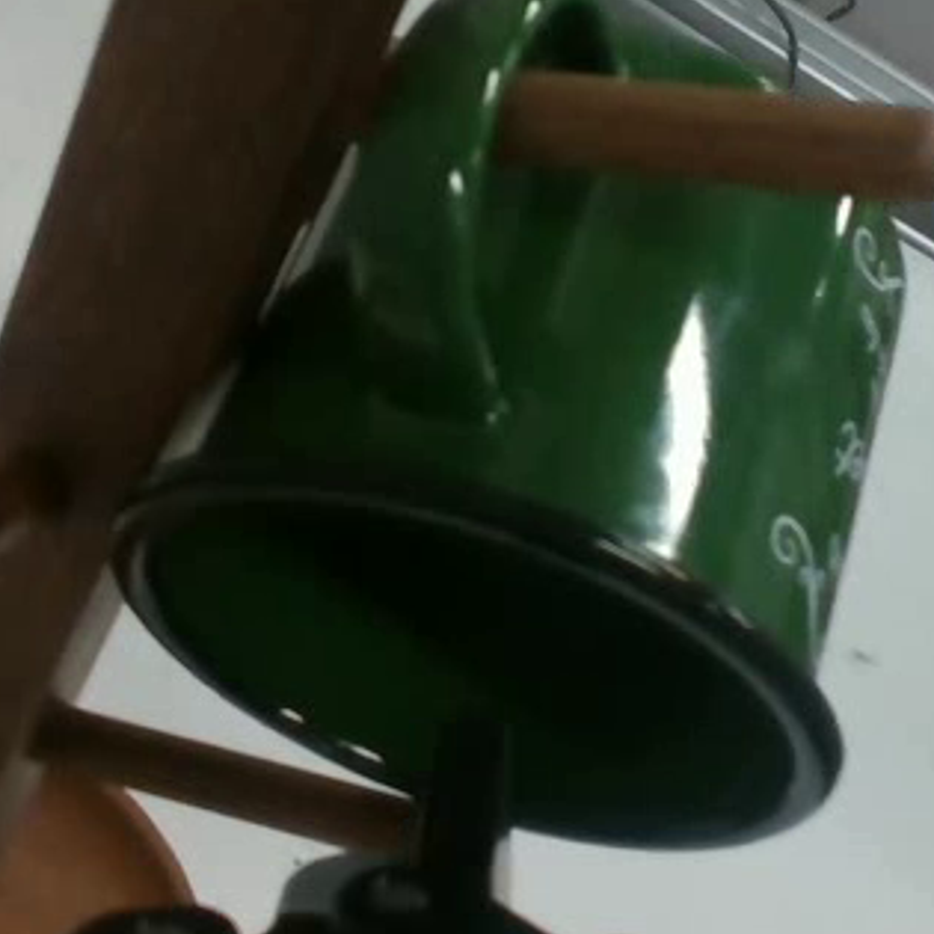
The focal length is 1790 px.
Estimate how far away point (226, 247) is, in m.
0.20
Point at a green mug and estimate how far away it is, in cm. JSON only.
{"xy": [529, 461], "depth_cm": 19.2}
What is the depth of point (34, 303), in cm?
21.4
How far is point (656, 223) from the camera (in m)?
0.21
